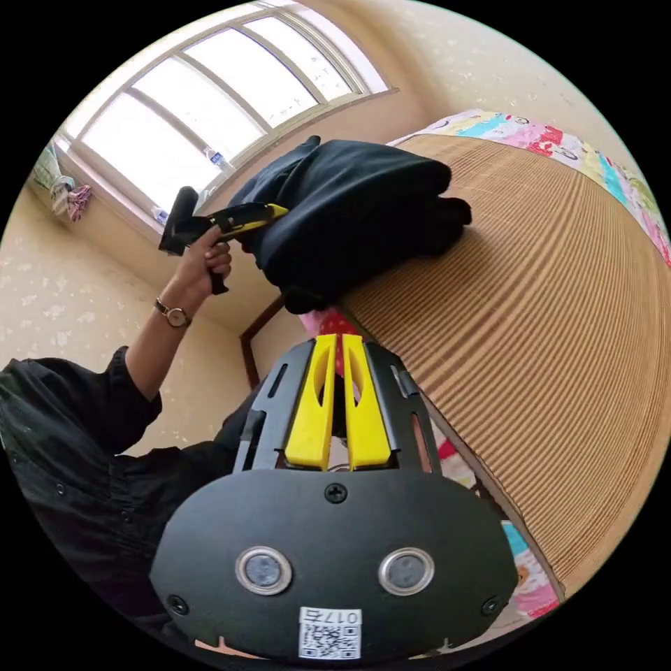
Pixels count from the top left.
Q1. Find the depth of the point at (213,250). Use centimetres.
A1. ~22.4 centimetres

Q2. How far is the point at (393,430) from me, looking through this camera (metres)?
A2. ~0.067 metres

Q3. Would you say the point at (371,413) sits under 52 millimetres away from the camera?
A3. no

